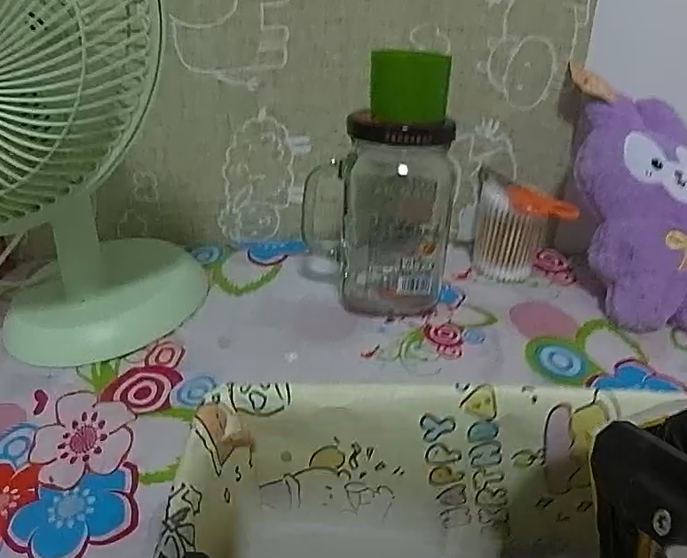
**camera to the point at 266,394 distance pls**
~167 mm

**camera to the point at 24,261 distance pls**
~493 mm

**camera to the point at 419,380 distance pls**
~335 mm

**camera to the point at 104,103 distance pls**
~258 mm

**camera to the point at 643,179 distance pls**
~395 mm

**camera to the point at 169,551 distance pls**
~116 mm

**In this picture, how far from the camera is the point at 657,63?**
~444 mm

